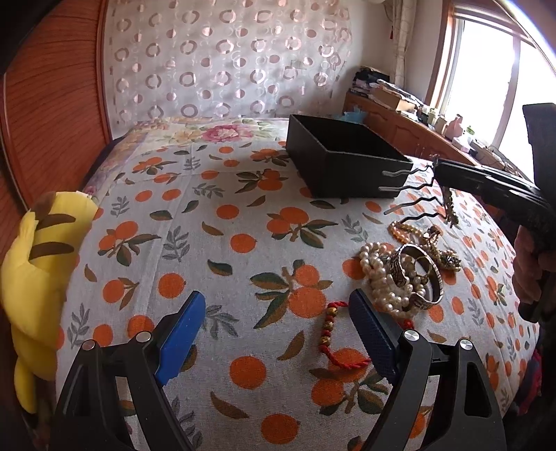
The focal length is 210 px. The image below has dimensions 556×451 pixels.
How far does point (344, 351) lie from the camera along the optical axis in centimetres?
12.0

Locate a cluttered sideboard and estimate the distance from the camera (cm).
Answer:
[399, 115], 132.4 cm

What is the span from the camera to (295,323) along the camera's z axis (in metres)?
0.13

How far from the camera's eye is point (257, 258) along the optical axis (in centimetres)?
16.4

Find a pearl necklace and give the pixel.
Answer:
[379,277]

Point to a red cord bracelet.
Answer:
(329, 322)

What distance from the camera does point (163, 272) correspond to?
0.14 meters

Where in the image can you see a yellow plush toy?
(38, 263)

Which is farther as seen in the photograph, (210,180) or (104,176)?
(104,176)

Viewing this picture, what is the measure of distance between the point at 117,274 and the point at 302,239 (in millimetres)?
160

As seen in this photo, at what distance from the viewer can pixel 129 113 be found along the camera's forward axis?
4.589ft

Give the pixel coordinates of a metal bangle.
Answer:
(433, 277)

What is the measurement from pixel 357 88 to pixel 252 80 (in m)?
1.09

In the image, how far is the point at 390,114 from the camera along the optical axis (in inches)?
55.69

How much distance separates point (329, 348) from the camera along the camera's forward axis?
0.12 meters

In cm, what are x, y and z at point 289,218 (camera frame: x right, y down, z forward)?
(1.1, -1.7, 20.0)

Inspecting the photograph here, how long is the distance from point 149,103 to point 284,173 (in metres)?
2.02

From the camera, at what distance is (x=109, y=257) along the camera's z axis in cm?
14.3

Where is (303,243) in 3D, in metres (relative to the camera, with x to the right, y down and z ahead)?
(0.022, 0.006, 0.181)

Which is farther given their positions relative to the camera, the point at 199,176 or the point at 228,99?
the point at 228,99

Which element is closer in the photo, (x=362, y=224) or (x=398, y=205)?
(x=362, y=224)

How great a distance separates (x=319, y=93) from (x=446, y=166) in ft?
7.17

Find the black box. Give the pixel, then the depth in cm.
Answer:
(333,169), 20.0 cm
